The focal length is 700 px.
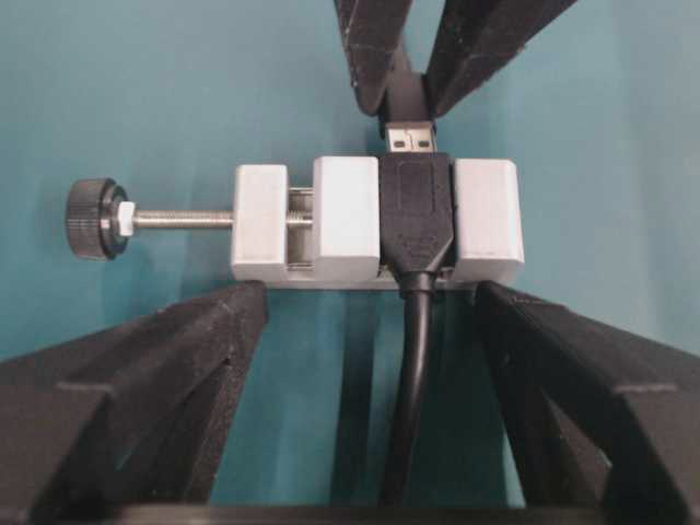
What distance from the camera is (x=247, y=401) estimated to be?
16.1 centimetres

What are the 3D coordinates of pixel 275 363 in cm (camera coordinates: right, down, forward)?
(-1.5, 2.5, 16.5)

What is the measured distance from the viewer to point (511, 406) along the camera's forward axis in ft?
0.49

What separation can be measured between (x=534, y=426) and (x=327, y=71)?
0.373 feet

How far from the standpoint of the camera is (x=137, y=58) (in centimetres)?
19.8

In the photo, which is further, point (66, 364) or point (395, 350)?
point (395, 350)

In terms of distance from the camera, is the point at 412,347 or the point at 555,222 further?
the point at 555,222

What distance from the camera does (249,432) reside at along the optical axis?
15.8 centimetres

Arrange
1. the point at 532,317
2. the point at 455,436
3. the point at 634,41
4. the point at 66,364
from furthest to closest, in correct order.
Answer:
the point at 634,41 > the point at 455,436 > the point at 532,317 > the point at 66,364

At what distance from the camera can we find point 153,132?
18.9cm

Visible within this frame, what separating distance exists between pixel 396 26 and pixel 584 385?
0.242 feet

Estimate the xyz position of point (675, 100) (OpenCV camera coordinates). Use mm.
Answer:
(95, -45, 195)

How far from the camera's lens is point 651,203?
0.18 metres

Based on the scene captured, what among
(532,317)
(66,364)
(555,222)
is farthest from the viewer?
(555,222)

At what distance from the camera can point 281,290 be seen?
171mm

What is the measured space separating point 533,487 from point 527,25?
90 mm

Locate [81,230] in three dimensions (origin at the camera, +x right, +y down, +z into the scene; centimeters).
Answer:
(-5.6, -0.6, 15.2)

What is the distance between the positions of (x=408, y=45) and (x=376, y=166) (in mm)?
60

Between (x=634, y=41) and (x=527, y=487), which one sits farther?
(x=634, y=41)

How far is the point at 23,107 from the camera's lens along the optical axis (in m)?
0.19

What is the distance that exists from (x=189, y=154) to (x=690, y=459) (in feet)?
0.48

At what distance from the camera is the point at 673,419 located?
0.08 metres
